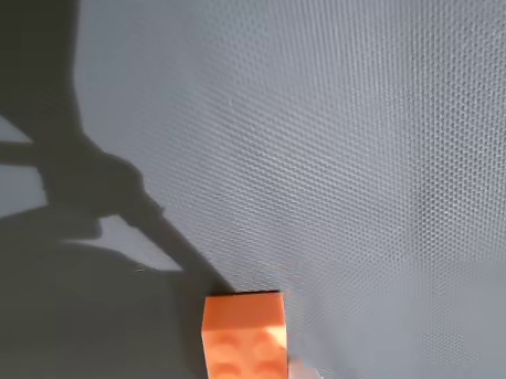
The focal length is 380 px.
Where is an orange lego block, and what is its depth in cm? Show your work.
Position in the image: (244, 338)
Edges: (208, 368), (286, 363)
Span in pixels = √((286 - 208)² + (368 - 363)²) = 78 px
Actual span ≈ 2.0 cm
Depth = focal length × actual span / span in pixels = 380 × 2.0 / 78 = 9.7 cm
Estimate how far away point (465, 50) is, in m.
0.080
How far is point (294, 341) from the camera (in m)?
0.113
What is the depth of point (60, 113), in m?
0.083
